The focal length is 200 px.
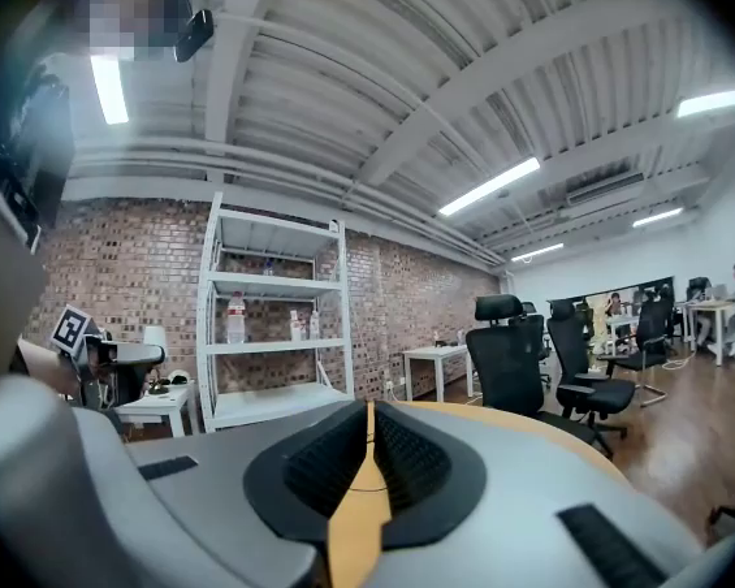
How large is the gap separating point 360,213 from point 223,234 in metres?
1.592

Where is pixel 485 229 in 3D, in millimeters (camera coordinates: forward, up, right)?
(3284, 1246, 2213)

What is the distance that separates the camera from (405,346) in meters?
2.402

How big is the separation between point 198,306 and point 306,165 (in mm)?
1398

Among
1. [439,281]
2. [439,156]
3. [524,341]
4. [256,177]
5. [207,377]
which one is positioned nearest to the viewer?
[207,377]

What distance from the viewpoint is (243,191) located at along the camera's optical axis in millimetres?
1665

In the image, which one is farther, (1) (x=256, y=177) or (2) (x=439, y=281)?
(2) (x=439, y=281)

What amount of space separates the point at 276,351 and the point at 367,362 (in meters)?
0.956

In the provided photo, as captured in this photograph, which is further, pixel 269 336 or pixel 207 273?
pixel 269 336

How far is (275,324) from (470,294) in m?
3.425

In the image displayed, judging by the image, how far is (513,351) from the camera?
37.54 inches

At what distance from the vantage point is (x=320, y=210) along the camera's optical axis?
2099mm

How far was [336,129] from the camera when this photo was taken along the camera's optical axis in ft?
5.001

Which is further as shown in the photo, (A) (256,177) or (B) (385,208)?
(B) (385,208)

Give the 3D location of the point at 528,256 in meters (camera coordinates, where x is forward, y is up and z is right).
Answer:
(3.340, 0.819, 3.323)

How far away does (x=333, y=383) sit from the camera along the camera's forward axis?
5.970ft

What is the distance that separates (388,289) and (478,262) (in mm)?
2654

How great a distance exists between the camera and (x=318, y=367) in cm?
173.3

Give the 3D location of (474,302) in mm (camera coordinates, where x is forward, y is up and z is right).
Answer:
(3614, -152, 2128)

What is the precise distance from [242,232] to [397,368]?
2.099 meters

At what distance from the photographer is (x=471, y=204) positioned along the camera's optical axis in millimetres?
2392

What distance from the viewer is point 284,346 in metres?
1.095

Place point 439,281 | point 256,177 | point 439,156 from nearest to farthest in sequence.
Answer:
1. point 256,177
2. point 439,156
3. point 439,281
